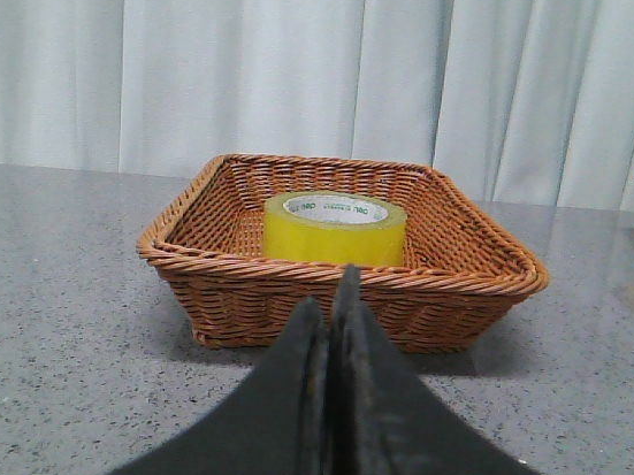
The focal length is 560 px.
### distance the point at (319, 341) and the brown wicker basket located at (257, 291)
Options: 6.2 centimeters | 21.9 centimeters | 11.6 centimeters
21.9 centimeters

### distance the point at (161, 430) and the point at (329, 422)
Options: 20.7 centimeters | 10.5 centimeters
20.7 centimeters

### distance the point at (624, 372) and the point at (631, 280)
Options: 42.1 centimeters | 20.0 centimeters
20.0 centimeters

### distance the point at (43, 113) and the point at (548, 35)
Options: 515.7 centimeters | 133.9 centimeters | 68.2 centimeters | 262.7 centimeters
68.2 centimeters

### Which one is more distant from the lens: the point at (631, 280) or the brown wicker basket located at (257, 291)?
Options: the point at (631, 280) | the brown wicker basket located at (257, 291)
the point at (631, 280)

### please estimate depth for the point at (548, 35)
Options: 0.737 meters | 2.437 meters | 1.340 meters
0.737 meters

